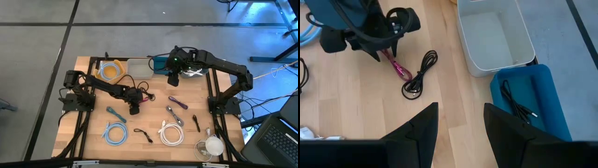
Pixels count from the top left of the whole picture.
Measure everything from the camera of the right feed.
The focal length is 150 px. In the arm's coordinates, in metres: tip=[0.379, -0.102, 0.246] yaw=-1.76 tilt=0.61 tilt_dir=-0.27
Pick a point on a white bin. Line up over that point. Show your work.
White bin: pixel (495, 39)
Going straight down, the gripper lands at: (446, 118)
Gap right in the image ≈ 0.134 m
Gap up in the image ≈ 0.210 m
Image right, in the arm's axes = (cos(yaw), sin(yaw)) = (cos(-1.76), sin(-1.76)) = (-0.188, -0.982)
Image up, in the arm's axes = (-sin(yaw), cos(yaw)) = (0.982, -0.188)
Move = gap right × image right + gap up × image up = 0.134 × (-0.188, -0.982) + 0.210 × (0.982, -0.188) = (0.181, -0.171) m
Goal = tip + move = (0.379, -0.102) + (0.181, -0.171) = (0.560, -0.273) m
Length of the move = √(0.181² + (-0.171)²) = 0.249 m
Lined up before moving (within 0.02 m)? 0.249 ≥ 0.02, so no
